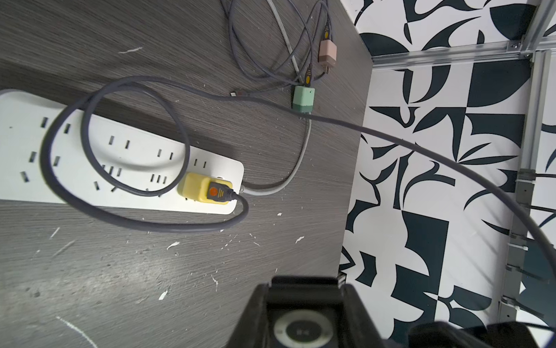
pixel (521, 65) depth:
56.9 cm.
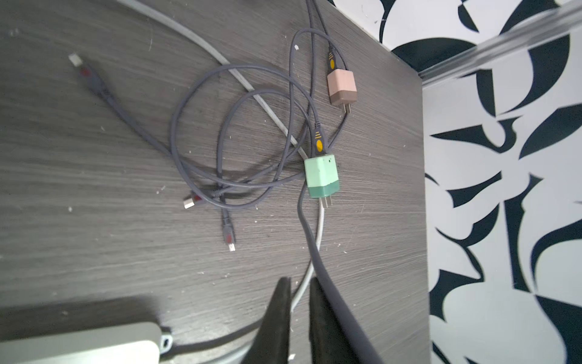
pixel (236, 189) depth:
22.7 cm.
